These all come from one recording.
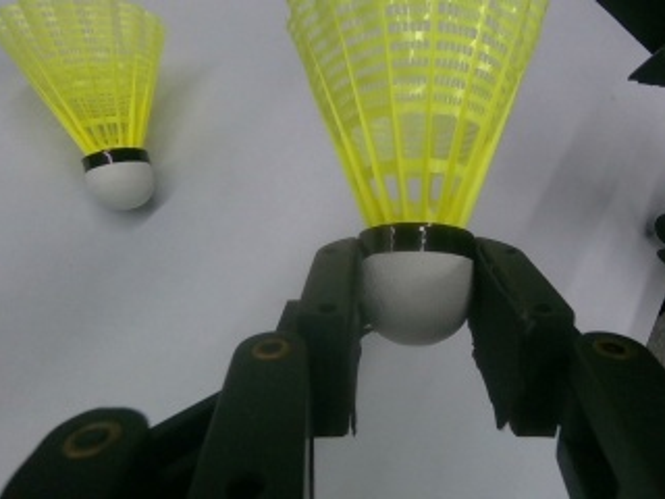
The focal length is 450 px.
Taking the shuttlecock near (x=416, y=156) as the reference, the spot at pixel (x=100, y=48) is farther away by 4.3 inches.
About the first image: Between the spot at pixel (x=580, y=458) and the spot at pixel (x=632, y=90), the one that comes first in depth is the spot at pixel (x=580, y=458).
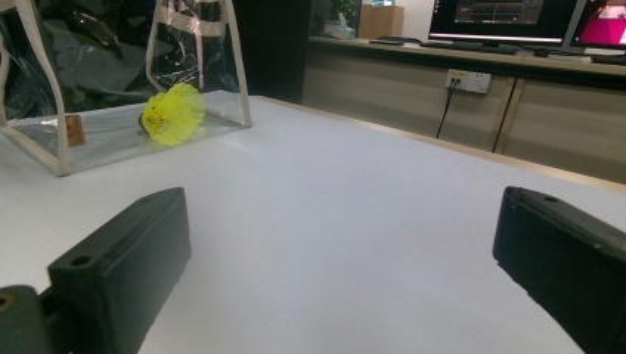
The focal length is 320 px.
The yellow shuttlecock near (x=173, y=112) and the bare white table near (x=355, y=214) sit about 11.0 inches from each other.
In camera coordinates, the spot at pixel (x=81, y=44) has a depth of 13.6 inches.
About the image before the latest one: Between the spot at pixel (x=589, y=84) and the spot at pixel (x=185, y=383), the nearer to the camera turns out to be the spot at pixel (x=185, y=383).
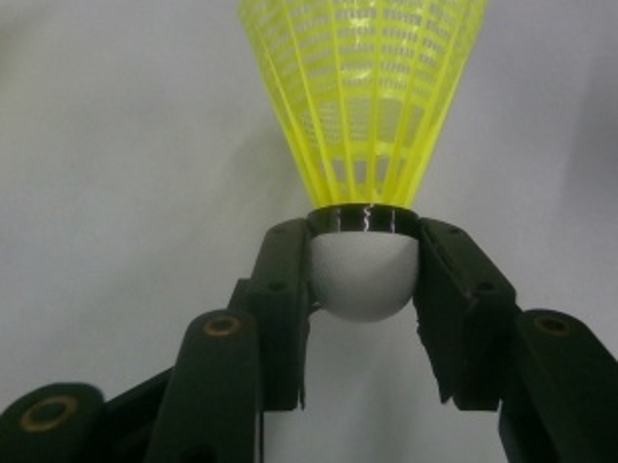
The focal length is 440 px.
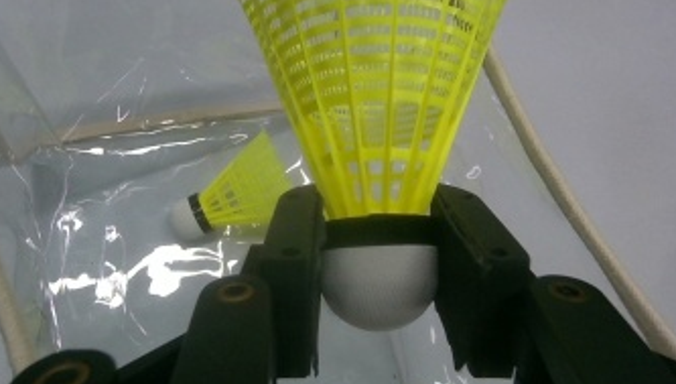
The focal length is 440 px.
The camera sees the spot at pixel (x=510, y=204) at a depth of 14.9 inches.
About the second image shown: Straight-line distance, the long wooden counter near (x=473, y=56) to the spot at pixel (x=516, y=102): 8.3 inches.
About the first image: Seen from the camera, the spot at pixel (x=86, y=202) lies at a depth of 8.5 inches.
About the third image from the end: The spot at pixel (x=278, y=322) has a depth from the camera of 6.9 inches.
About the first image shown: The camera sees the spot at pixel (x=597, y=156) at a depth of 12.5 inches.
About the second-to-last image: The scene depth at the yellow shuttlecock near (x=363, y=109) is 3.1 inches.
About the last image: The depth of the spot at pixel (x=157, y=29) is 12.2 inches.
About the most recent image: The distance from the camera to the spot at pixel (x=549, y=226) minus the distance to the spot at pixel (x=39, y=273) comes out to 4.9 inches.
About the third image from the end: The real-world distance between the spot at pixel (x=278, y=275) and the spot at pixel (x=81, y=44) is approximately 13.2 inches.
